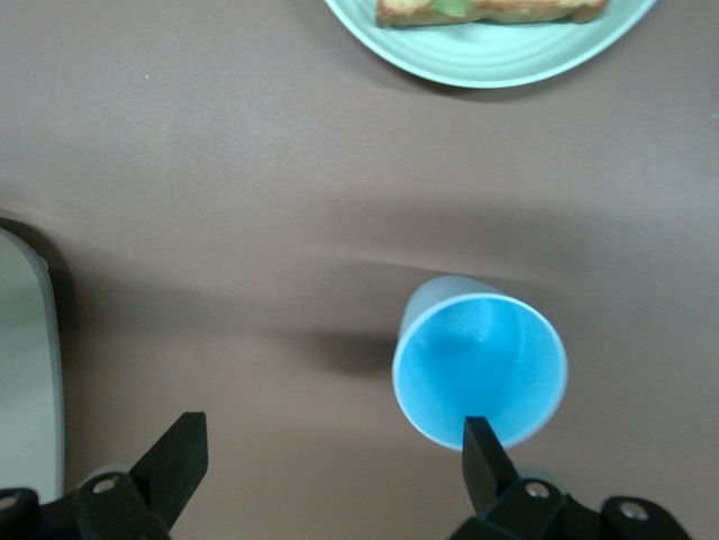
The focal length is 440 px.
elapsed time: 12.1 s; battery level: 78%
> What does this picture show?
A view down at a grey-brown surface with a blue cup near two black gripper fingers, part of a mint-green plate with a piece of bread or a sandwich at the top, and a pale rounded object at the left edge.
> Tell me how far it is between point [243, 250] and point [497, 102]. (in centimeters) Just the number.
17.4
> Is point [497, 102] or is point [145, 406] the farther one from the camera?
point [145, 406]
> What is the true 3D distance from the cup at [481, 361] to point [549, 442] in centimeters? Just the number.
8.5
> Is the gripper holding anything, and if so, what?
It doesn't appear to be holding anything.
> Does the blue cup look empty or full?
Empty
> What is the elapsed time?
12.1 s
